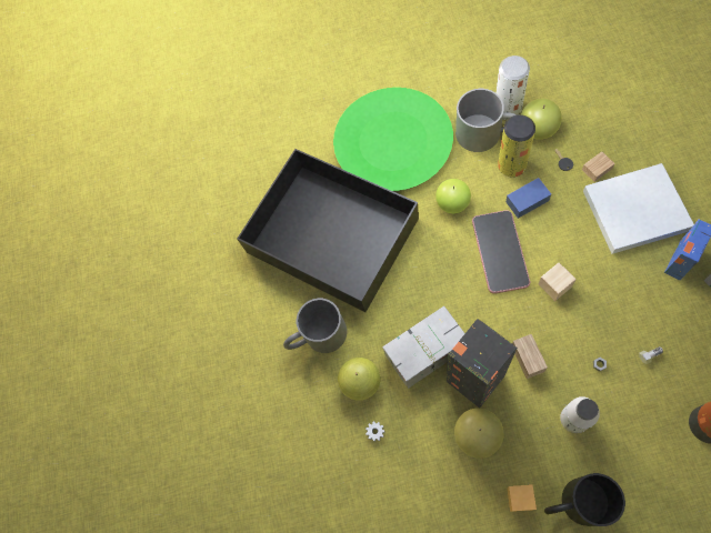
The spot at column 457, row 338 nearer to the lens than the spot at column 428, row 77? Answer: yes
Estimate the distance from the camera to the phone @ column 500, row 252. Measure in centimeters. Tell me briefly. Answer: 118.3 centimeters from the camera.
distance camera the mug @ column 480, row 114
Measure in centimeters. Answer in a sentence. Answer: It's roughly 129.5 centimeters from the lens.
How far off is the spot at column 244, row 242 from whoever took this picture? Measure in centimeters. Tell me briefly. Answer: Depth: 118.4 centimeters.
